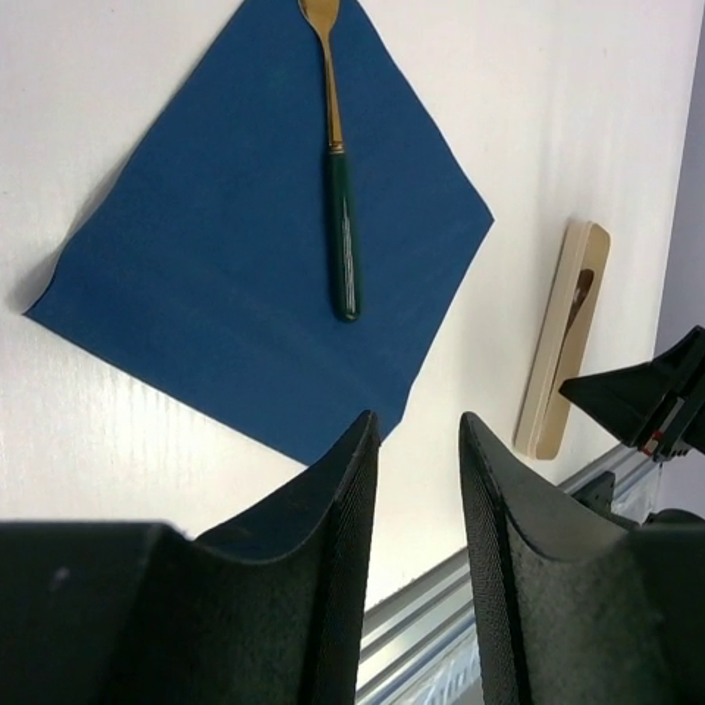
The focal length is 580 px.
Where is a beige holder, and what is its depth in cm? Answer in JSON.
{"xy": [585, 250], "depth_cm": 47.2}
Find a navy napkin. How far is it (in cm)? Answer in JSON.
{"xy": [190, 282], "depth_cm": 23.2}
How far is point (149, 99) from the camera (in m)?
0.21
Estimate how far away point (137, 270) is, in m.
0.21
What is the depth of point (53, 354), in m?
0.20
